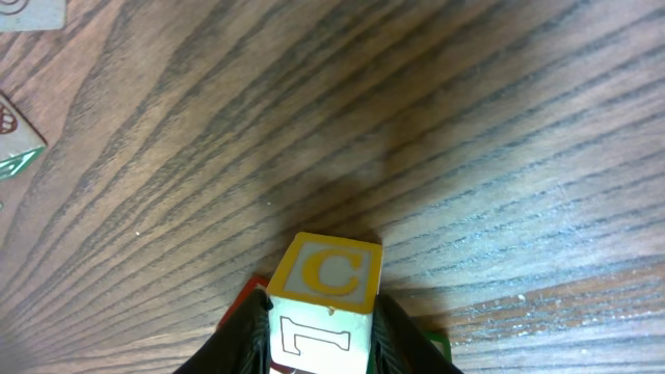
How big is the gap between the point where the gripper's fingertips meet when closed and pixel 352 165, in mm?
42

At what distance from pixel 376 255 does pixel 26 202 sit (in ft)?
0.528

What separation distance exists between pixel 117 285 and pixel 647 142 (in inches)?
8.13

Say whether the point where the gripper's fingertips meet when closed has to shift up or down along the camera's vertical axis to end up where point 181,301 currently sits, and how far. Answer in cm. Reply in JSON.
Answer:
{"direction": "down", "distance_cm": 1.9}

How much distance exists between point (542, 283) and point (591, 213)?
0.087 feet

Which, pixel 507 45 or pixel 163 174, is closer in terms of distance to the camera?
pixel 507 45

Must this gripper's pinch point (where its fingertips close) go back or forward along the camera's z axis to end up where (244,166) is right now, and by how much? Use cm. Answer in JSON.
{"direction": "forward", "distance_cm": 1.8}

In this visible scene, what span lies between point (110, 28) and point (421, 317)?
0.461 feet

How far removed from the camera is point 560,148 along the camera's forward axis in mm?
85

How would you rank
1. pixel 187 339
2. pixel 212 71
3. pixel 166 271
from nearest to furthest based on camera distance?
pixel 212 71, pixel 166 271, pixel 187 339

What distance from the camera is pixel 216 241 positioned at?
13.2cm

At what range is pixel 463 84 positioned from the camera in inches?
3.30

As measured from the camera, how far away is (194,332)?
0.542 feet

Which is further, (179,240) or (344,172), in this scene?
(179,240)

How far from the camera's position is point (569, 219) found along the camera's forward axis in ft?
0.302

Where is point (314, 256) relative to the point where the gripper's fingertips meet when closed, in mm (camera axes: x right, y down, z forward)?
(-4, -13, 9)

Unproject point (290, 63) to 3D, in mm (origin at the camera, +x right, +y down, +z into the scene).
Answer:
(-11, -34, 93)

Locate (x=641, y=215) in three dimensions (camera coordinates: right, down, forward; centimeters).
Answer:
(8.1, 0.8, 8.7)

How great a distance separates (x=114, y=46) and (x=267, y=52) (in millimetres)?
52

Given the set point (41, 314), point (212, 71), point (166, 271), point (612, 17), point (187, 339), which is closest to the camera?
point (612, 17)

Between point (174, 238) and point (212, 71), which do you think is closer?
point (212, 71)

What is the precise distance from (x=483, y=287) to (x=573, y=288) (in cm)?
2.5

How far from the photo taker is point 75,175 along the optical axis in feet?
0.446

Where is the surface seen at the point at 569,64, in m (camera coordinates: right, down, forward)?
(0.055, -0.028, 0.076)

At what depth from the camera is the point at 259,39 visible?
9.2cm

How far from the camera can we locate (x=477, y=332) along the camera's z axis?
119mm

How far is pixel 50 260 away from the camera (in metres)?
0.169
